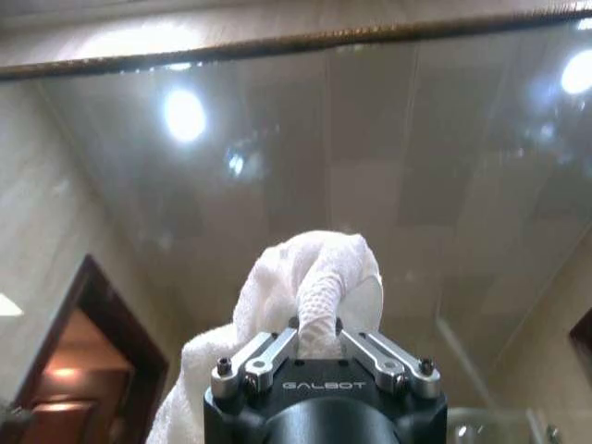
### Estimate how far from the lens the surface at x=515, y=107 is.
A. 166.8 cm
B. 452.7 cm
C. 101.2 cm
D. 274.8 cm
C.

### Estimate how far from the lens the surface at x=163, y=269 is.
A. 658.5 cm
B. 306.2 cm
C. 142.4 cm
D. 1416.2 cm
C.

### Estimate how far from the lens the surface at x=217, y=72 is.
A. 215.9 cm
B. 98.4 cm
B.

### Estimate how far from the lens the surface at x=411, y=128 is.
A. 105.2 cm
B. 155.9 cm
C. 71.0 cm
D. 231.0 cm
A.

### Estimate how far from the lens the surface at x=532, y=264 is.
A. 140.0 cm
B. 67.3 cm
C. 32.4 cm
A.

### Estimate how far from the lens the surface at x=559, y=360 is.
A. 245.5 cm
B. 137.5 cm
B.

